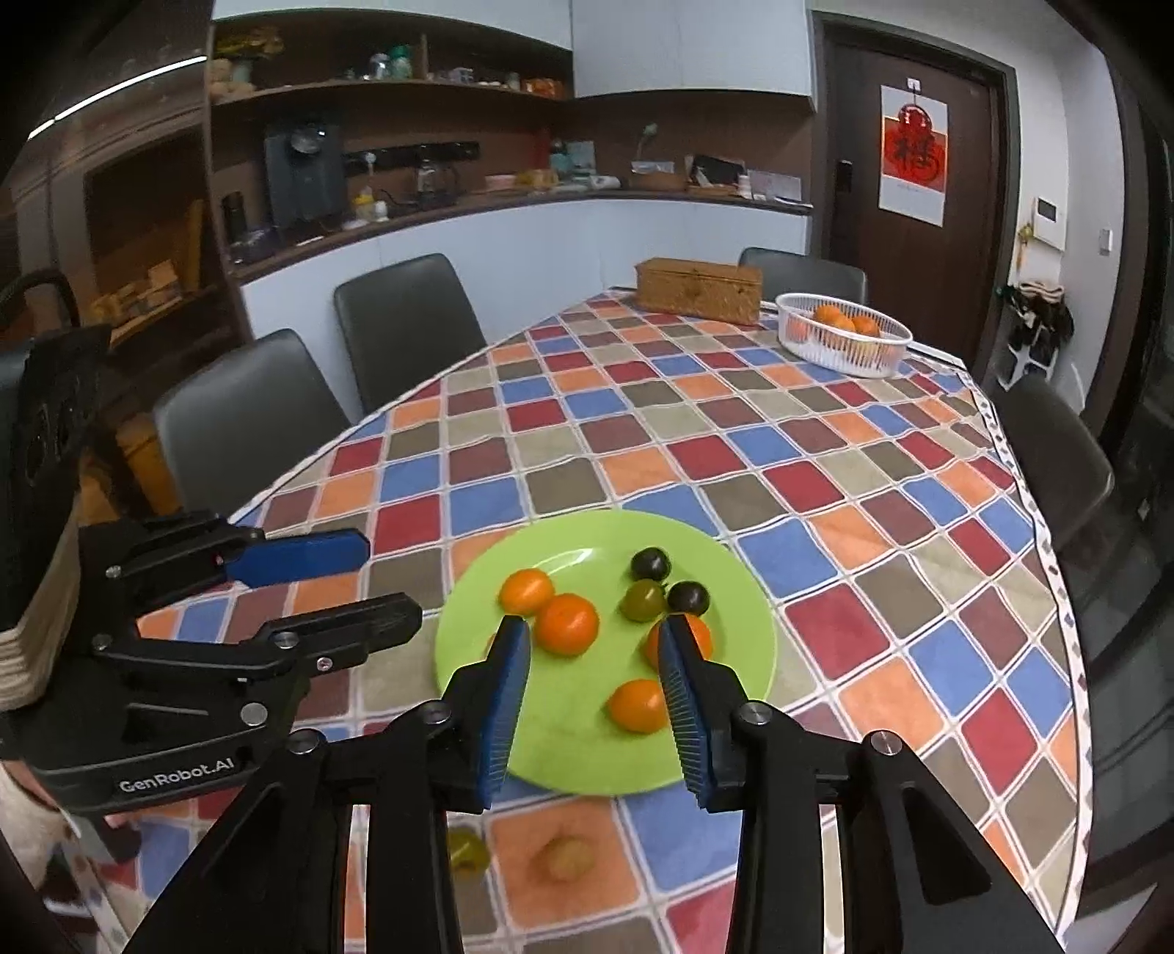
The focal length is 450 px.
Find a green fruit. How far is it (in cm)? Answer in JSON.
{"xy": [642, 604], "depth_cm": 28.8}
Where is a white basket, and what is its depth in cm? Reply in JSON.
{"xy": [850, 352], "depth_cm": 60.4}
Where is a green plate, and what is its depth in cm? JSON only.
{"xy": [569, 746], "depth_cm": 22.5}
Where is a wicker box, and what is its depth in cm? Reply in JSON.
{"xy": [727, 293], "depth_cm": 78.1}
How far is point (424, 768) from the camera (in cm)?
6.0
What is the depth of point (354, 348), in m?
0.897
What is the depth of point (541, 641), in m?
0.272
